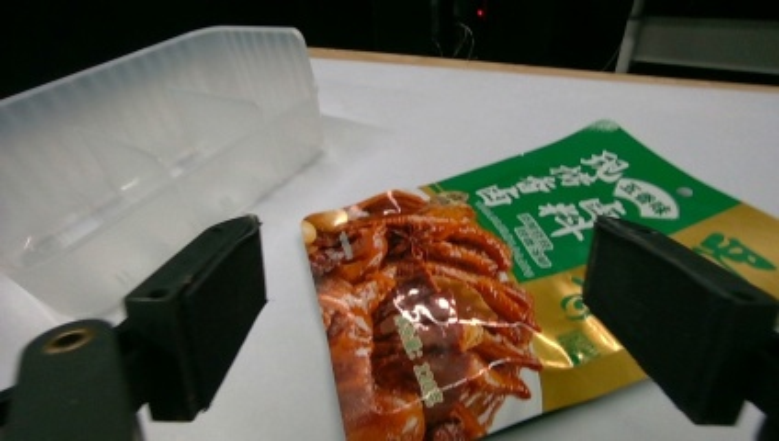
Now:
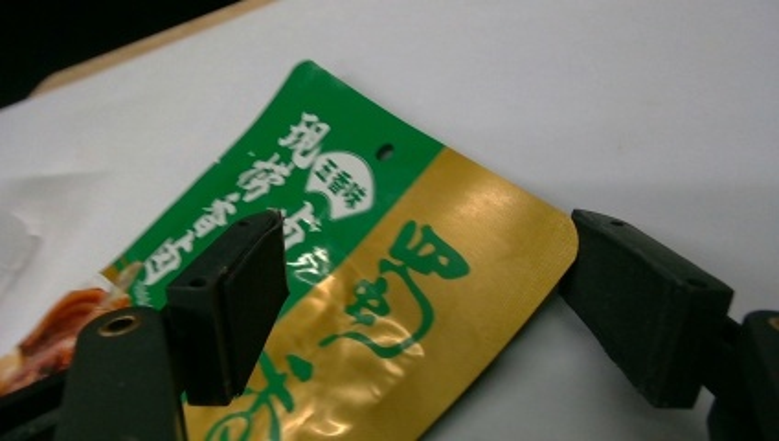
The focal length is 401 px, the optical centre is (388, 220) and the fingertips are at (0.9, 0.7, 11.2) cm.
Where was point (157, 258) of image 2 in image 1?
[489, 193]
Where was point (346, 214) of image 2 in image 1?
[653, 216]
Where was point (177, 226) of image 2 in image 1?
[495, 181]
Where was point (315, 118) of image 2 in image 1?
[615, 156]
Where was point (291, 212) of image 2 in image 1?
[604, 202]
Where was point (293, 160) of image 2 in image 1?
[597, 174]
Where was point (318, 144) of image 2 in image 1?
[620, 171]
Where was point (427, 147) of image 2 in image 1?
[725, 199]
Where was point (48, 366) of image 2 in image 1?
[399, 227]
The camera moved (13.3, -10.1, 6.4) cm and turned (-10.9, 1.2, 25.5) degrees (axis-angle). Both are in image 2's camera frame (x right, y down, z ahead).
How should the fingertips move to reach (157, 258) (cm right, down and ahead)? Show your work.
Same point in image 1: (489, 193)
Lens distortion: small
Without the rotation = (489, 193) rotated by (10.9, -1.2, -25.5) degrees = (445, 76)
Disparity in x = 445 - 157 = 288 px
Pixels from centre = 445 - 388 = 57 px
Depth = (focal length × move right - pixels from centre × move ahead) / disparity = (401 × 13.3 - 57 × 6.4) / 288 = (5333.3 - 364.8) / 288 = 4968.5 / 288 = 17.3 cm
Right of the camera = (x - centre x) × depth / focal length = (157 - 388) × 17.3 / 401 = -10.0 cm
Down from the camera = (y - centre y) × depth / focal length = (258 - 220) × 17.3 / 401 = 1.6 cm
From the fingertips = (right, down, depth) - fingertips = (-10.0, 1.6, 17.3) - (0.9, 0.7, 11.2) = (-10.9, 0.9, 6.1) cm
Would closing now pinch that exact spot? no
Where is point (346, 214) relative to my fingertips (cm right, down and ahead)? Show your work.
Same point in image 1: (653, 216)
Lens distortion: small
Without the rotation = (653, 216) rotated by (10.9, -1.2, -25.5) degrees = (608, 24)
Disparity in x = 608 - 346 = 262 px
Pixels from centre = 608 - 388 = 220 px
Depth = (focal length × move right - pixels from centre × move ahead) / disparity = (401 × 13.3 - 220 × 6.4) / 262 = (5333.3 - 1408) / 262 = 3925.3 / 262 = 15.0 cm
Right of the camera = (x - centre x) × depth / focal length = (346 - 388) × 15.0 / 401 = -1.6 cm
Down from the camera = (y - centre y) × depth / focal length = (214 - 220) × 15.0 / 401 = -0.2 cm
From the fingertips = (right, down, depth) - fingertips = (-1.6, -0.2, 15.0) - (0.9, 0.7, 11.2) = (-2.5, -0.9, 3.8) cm
Would closing now pinch that exact spot? no
